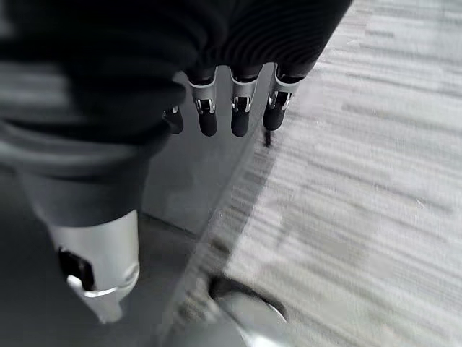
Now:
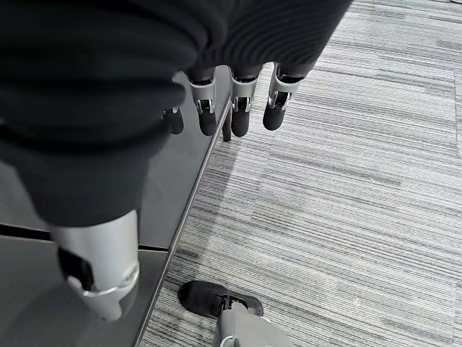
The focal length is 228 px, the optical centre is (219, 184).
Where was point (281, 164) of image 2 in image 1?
[319, 175]
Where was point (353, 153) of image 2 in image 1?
[400, 171]
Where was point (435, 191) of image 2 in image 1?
out of view
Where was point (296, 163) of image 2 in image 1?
[335, 175]
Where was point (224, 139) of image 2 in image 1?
[264, 144]
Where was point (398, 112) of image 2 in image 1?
[459, 130]
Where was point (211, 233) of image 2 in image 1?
[242, 233]
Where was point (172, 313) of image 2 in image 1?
[199, 299]
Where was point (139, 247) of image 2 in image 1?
[176, 235]
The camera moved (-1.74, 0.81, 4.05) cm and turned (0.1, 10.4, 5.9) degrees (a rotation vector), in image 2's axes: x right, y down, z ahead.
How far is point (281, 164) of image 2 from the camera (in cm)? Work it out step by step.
Same point in image 1: (319, 175)
Lens distortion: small
Corrected for the turn = (319, 175) rotated by (-0.1, -10.4, -5.9) degrees = (272, 168)
Disparity in x = 272 - 281 = -9 px, too small to triangulate
Depth by eye ≈ 62.9 cm
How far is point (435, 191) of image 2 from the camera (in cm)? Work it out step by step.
Same point in image 1: out of view, so can't triangulate
Depth by eye ≈ 55.8 cm
